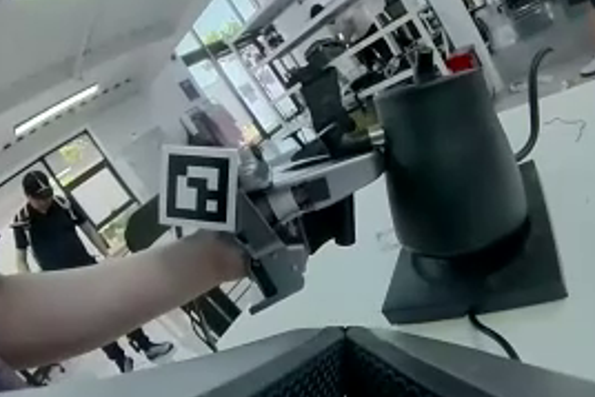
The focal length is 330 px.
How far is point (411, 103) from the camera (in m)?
0.27
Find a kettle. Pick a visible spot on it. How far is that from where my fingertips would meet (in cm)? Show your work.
Where the fingertips would meet: pixel (323, 314), depth ≈ 10.7 cm
Kettle: pixel (449, 165), depth ≈ 26.5 cm
Forward = object depth - fingertip depth = 26.5 - 10.7 = 15.8 cm
Right of the fingertips ≈ 9.2 cm
Down from the fingertips ≈ -4.7 cm
Total distance = sqrt(forward^2 + right^2 + down^2) = sqrt(15.8^2 + 9.2^2 + (-4.7)^2) = 18.9 cm
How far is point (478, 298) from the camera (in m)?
0.26
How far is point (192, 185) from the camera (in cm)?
24.7
